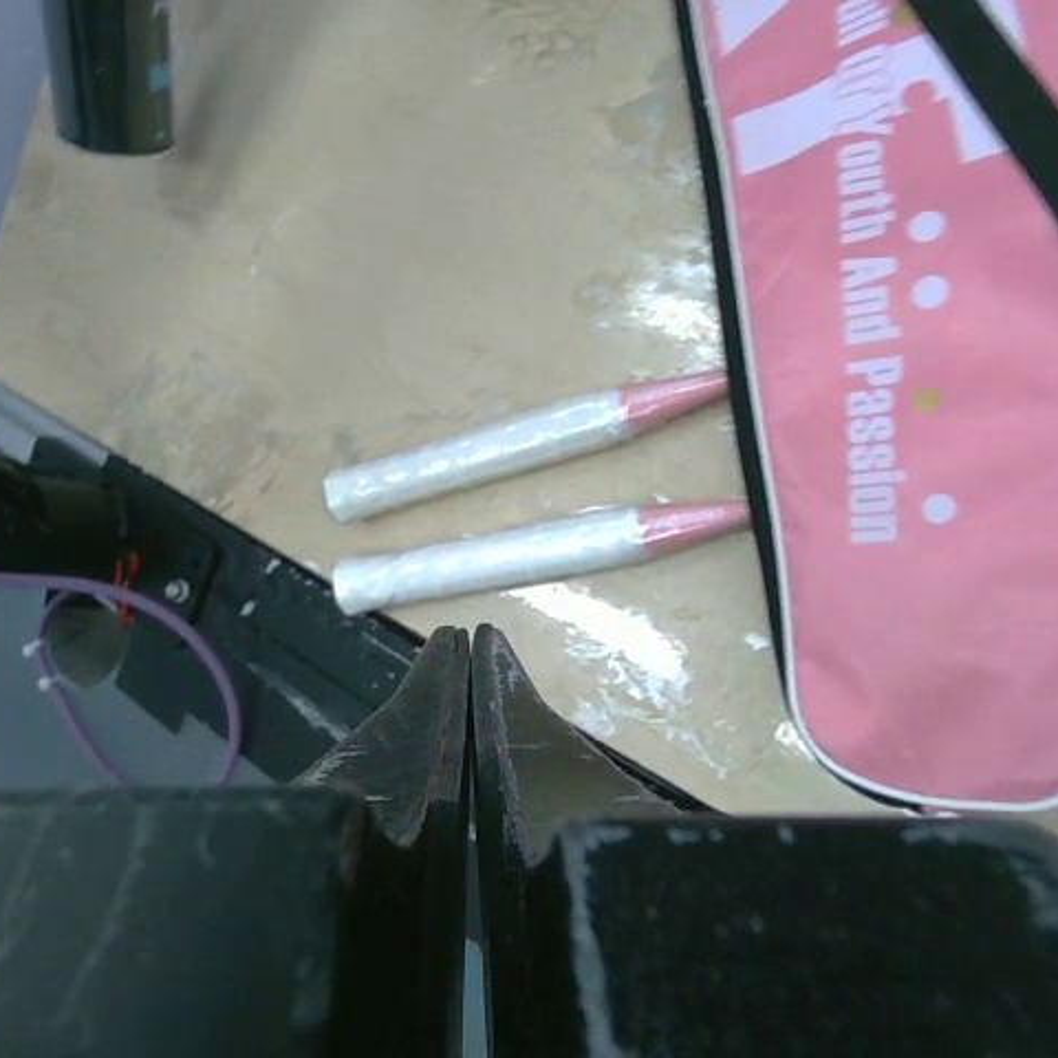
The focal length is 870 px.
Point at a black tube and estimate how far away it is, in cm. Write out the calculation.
Pixel: (106, 45)
Endpoints: (52, 78), (171, 74)
Size in the image = √((171 - 52)² + (78 - 74)²) = 119 px
Actual size ≈ 6.2 cm
Depth = focal length × actual size / size in the image = 870 × 6.2 / 119 = 45.3 cm
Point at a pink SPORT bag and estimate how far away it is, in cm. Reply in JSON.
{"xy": [940, 236], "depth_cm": 30.1}
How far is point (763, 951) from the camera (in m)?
0.030
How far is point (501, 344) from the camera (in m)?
0.426
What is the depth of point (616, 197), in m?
0.398
